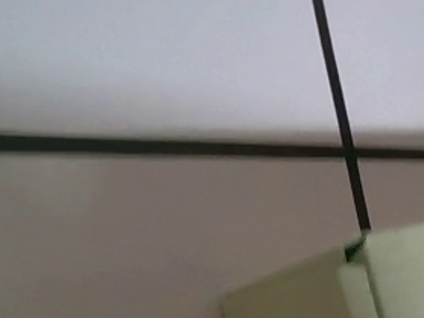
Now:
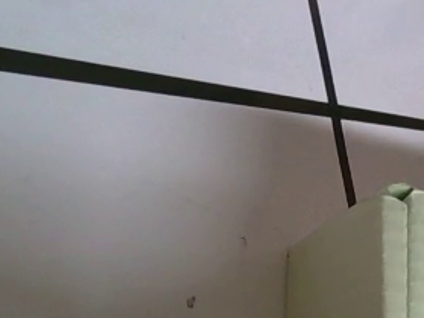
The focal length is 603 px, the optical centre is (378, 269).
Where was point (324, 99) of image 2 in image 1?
[338, 144]
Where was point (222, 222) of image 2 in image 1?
[219, 280]
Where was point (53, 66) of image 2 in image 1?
[41, 143]
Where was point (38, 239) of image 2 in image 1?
[22, 314]
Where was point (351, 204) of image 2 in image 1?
hidden
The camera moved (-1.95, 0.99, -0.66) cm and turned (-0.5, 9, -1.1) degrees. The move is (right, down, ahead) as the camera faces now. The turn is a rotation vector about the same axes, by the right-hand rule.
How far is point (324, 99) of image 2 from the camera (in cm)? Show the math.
In image 1: (338, 144)
Lens distortion: small
Corrected for the turn = (338, 144) rotated by (0.5, -9, 1.1) degrees = (243, 134)
Parallax in x = 243 − 324 = -81 px
Pixels from centre = 243 − 378 = -135 px
Depth = (focal length × move right − pixels from centre × move ahead) ÷ parallax = (603 × (-1.95) − (-135) × (-0.66)) ÷ (-81) = (-1175.85 − 89.1) ÷ (-81) = -1264.95 ÷ (-81) = 15.6 cm
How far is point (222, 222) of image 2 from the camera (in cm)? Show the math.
In image 1: (219, 280)
Lens distortion: small
Corrected for the turn = (219, 280) rotated by (0.5, -9, 1.1) degrees = (112, 271)
Parallax in x = 112 − 222 = -110 px
Pixels from centre = 112 − 378 = -266 px
Depth = (focal length × move right − pixels from centre × move ahead) ÷ parallax = (603 × (-1.95) − (-266) × (-0.66)) ÷ (-110) = (-1175.85 − 175.56) ÷ (-110) = -1351.41 ÷ (-110) = 12.3 cm
